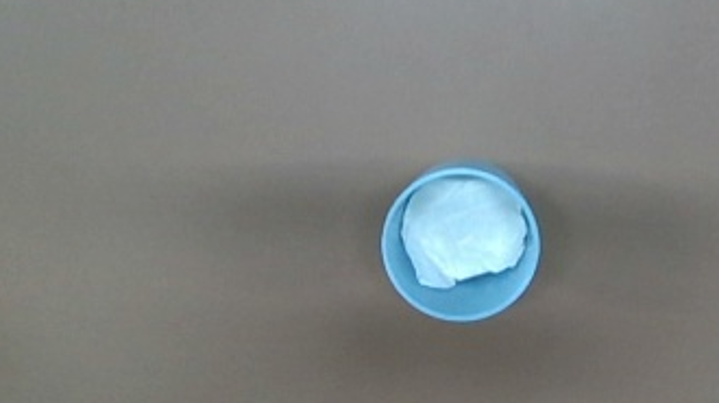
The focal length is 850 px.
How far back from the lens is the white-filled blue cup? 47.1 centimeters
Set the gripper width for the white-filled blue cup: how wide is it? 8.6 centimeters
